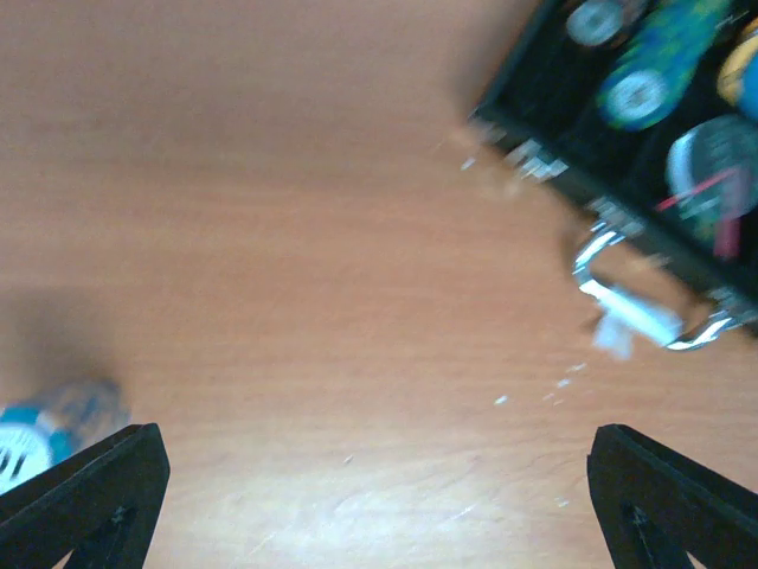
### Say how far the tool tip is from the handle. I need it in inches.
~9.6 in.

